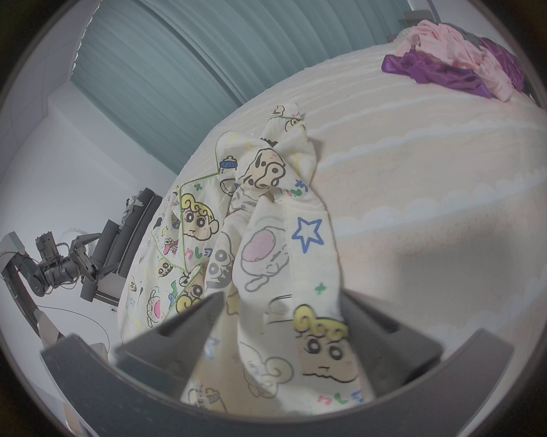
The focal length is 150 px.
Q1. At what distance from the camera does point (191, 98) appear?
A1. Approximately 110.7 cm.

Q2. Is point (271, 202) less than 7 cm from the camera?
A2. no

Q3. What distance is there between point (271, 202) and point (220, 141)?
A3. roughly 8.0 cm

